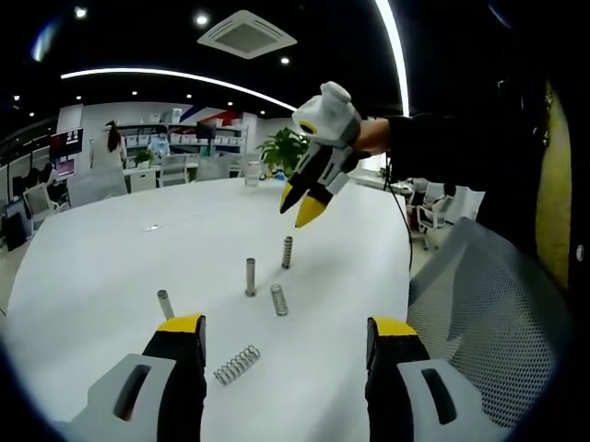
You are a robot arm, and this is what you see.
Query: What distance is point (230, 353) from the camera at?
Result: 169 millimeters
Query: distance from camera to point (265, 328)?
Result: 211 millimeters
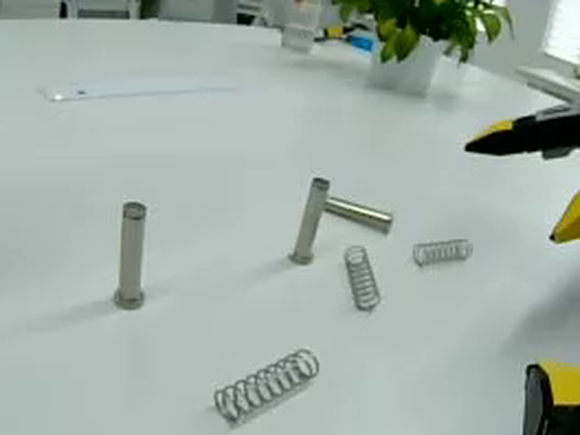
Query: What distance is point (519, 146) from the camera at?
Result: 339 millimeters
Query: distance from camera to point (464, 139)?
Result: 695 millimeters
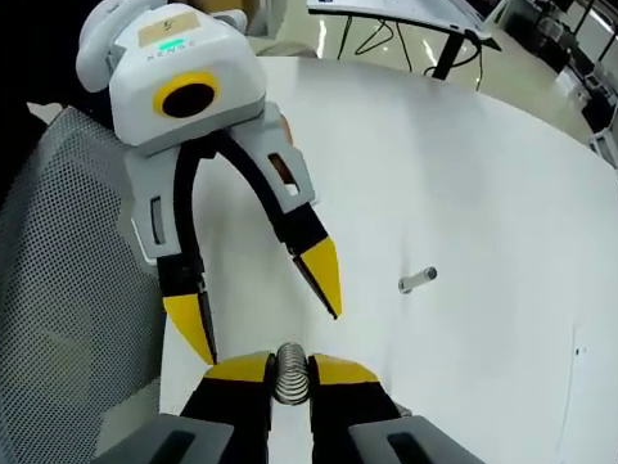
Query: What distance is point (513, 300) from the camera at?
Result: 268 millimeters
Query: distance from camera to point (109, 70)?
Result: 84 millimeters
